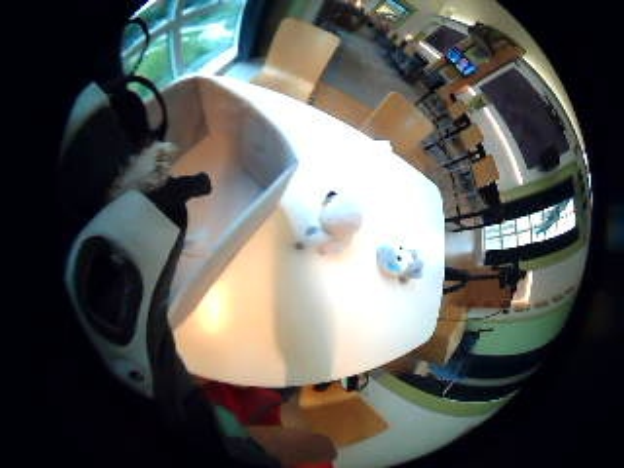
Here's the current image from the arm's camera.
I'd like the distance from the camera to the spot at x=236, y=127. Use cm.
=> 17.6 cm.
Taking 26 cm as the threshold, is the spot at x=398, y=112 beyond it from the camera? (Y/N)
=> Y.
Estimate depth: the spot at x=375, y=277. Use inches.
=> 14.0 in.
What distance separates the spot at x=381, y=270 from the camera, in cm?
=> 36.6 cm.
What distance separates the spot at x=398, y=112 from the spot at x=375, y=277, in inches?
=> 33.8 in.
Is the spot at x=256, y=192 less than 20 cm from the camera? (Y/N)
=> N.
